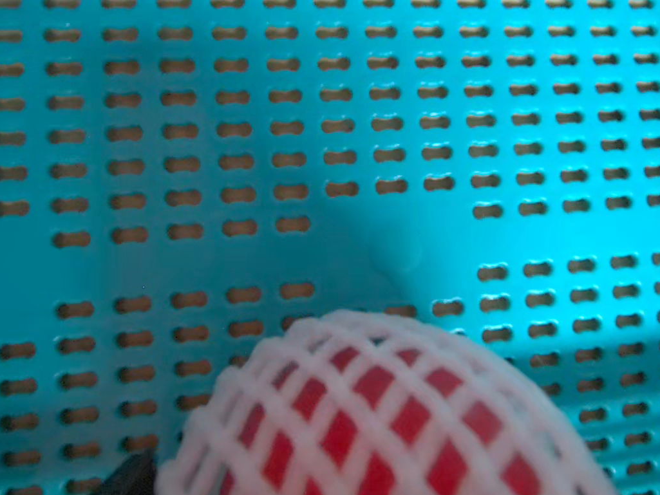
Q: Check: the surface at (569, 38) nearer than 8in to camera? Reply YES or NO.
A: YES
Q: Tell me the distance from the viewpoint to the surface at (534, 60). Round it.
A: 14cm
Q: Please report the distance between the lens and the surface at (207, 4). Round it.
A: 13cm
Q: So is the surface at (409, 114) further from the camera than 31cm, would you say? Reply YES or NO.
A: NO
